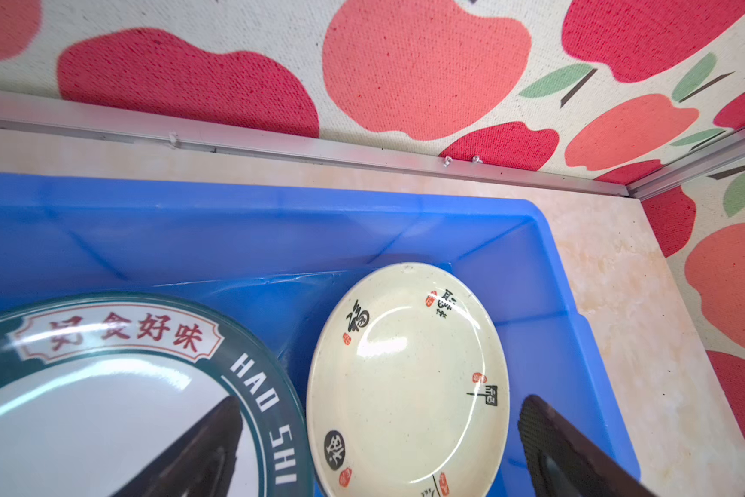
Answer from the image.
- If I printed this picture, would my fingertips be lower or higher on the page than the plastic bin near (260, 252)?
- Lower
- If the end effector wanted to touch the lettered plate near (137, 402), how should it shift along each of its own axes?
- Left 0.115 meters, down 0.037 meters and forward 0.031 meters
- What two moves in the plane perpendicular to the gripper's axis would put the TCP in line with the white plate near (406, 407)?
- Right 0.018 meters and down 0.092 meters
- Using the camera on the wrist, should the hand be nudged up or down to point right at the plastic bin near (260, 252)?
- Up
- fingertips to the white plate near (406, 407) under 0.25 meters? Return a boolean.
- True
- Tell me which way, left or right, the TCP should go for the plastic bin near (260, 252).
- Left
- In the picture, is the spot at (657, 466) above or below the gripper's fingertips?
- Below
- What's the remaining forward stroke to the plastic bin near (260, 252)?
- 0.081 meters
